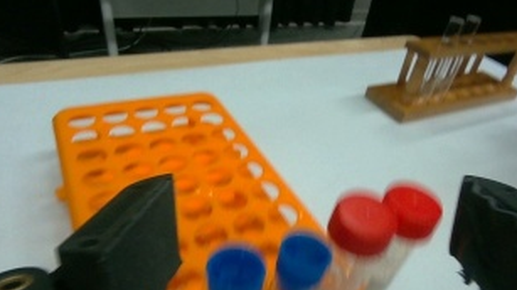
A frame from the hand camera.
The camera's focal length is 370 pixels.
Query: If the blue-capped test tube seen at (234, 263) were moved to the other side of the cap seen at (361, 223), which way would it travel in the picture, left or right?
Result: right
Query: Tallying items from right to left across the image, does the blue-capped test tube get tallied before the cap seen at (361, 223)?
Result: no
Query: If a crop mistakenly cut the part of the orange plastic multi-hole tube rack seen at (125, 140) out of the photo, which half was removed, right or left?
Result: left
